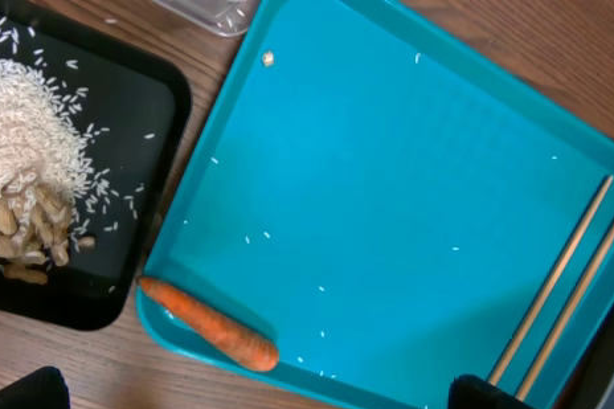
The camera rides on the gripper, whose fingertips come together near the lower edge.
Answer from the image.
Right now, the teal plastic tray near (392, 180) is 282 mm from the gripper tips.
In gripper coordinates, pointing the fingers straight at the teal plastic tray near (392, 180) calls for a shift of 106 mm to the right and 37 mm down.
